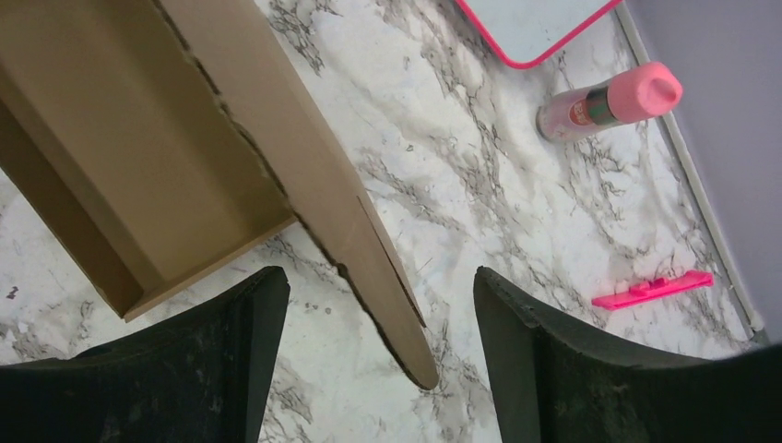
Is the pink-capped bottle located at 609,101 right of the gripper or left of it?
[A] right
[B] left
A
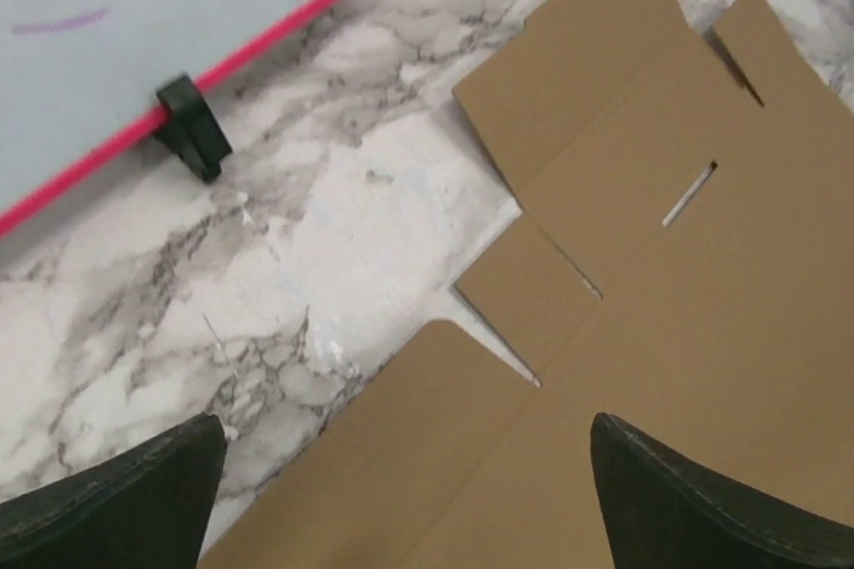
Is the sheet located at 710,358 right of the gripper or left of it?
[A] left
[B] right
B
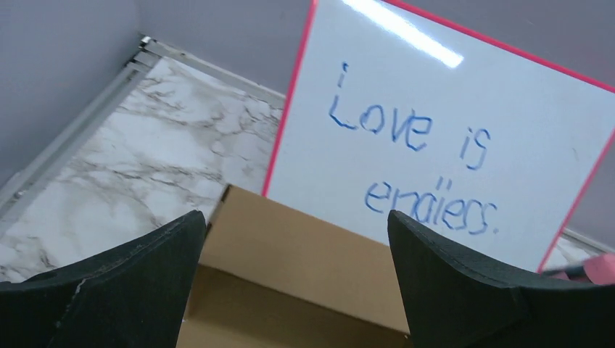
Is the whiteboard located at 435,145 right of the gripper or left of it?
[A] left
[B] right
B
